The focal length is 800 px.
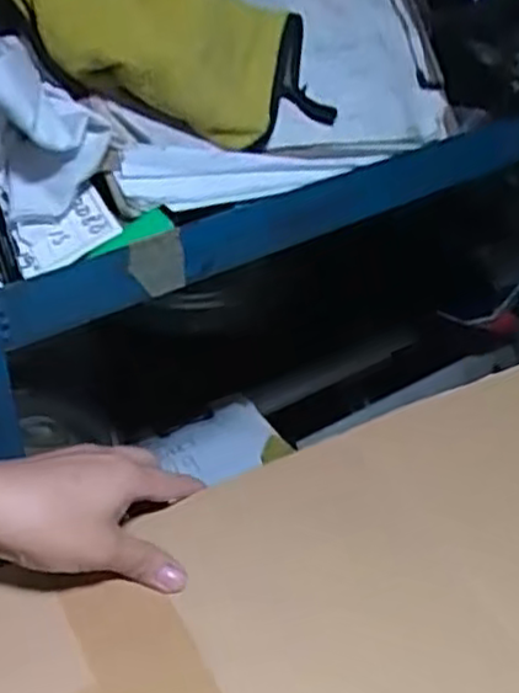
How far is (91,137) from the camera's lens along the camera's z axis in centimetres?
57.7

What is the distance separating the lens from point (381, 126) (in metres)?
0.704

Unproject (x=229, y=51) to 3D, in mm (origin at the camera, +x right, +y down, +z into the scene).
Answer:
(-26, -212, 628)

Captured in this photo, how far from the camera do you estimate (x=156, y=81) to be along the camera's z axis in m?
0.590

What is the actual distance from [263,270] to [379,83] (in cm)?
75.3

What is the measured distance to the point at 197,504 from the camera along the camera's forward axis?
500 millimetres

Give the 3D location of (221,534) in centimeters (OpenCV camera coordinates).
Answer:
(-2.4, 11.6, 48.1)

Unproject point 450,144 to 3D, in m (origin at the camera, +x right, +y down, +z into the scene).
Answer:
(0.158, -0.166, 0.739)

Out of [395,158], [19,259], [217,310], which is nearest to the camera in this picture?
[19,259]

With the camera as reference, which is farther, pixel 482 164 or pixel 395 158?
pixel 482 164

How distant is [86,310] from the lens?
0.571 metres

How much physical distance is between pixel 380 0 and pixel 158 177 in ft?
1.002

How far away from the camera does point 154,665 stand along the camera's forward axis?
41.1 cm

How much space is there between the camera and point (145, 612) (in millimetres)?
433

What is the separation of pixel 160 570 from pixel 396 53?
1.686 feet

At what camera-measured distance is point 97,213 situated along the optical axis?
23.57 inches

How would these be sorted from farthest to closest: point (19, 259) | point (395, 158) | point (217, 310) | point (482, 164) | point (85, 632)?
point (217, 310), point (482, 164), point (395, 158), point (19, 259), point (85, 632)

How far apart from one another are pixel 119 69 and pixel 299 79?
17.0cm

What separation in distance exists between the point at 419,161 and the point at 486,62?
0.913 ft

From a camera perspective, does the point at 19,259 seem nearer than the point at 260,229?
Yes

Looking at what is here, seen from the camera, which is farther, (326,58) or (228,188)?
(326,58)

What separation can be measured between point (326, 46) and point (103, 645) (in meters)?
0.525

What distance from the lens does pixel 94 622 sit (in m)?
0.430
